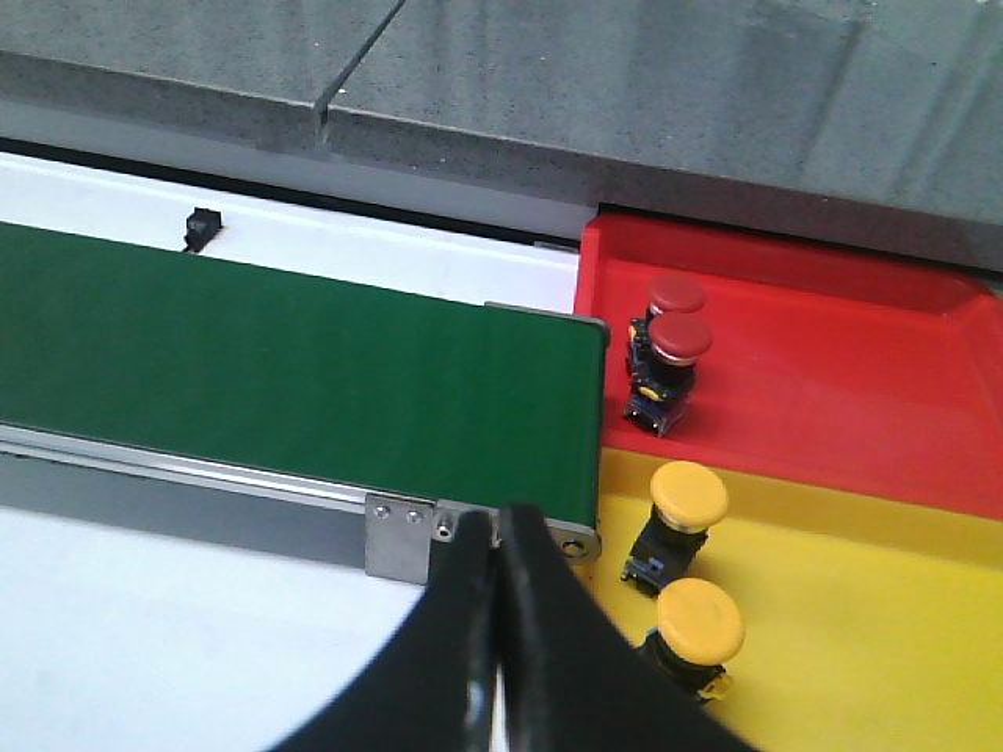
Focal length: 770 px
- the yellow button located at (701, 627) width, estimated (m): 0.035
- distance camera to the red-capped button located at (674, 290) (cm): 49.4
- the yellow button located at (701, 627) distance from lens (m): 0.326
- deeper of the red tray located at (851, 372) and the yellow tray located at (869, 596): red tray
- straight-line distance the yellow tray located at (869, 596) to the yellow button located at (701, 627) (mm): 161
